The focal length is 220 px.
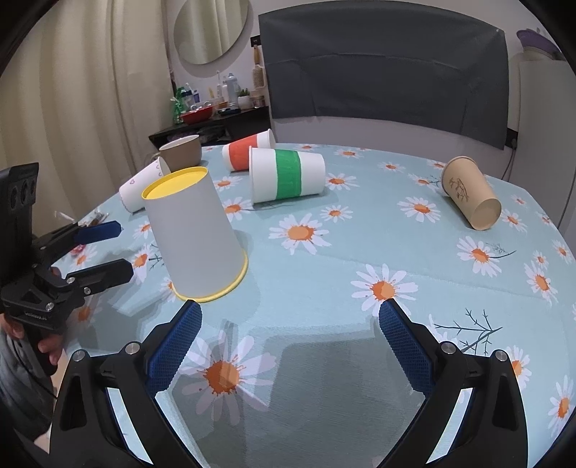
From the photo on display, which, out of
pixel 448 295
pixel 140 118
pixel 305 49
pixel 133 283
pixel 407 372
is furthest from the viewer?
pixel 140 118

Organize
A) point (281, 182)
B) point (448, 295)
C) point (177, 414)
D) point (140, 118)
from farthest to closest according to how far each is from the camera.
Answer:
point (140, 118)
point (281, 182)
point (448, 295)
point (177, 414)

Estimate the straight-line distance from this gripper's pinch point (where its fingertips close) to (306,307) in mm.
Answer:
33

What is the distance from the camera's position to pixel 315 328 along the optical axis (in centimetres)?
14.3

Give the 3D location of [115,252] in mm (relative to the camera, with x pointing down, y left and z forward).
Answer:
(17, 235, 235)

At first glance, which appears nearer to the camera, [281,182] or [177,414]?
[177,414]

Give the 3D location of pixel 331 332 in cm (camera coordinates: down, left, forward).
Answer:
(6.2, -3.0, 13.9)

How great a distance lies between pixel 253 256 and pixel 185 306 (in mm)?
111

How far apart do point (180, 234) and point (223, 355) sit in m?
0.086

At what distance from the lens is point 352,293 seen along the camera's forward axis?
16.2 centimetres

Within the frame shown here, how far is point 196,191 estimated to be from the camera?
132mm

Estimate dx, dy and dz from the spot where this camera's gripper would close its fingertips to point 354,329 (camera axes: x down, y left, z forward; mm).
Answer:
(25, -44, 8)

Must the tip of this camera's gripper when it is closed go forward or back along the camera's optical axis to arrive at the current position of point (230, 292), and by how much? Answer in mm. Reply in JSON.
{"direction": "forward", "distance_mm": 45}

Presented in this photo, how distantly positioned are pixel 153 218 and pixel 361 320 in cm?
16.1

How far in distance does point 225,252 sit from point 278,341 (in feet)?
0.252

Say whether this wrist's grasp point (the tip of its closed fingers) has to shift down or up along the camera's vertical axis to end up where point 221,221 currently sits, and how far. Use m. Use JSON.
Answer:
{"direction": "up", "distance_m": 0.051}

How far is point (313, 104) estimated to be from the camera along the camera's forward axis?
88.7 cm

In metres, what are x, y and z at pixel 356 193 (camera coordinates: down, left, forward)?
(-0.062, -0.093, 0.284)

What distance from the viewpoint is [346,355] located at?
0.124 meters

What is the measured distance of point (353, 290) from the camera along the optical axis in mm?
164

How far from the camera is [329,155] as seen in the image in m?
0.421

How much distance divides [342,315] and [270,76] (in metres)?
1.129

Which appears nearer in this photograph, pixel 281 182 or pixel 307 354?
pixel 307 354

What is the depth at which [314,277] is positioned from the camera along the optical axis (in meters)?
0.180

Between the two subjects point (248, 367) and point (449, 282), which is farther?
point (449, 282)

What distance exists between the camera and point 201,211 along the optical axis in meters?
0.139

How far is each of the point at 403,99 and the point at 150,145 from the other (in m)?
1.343
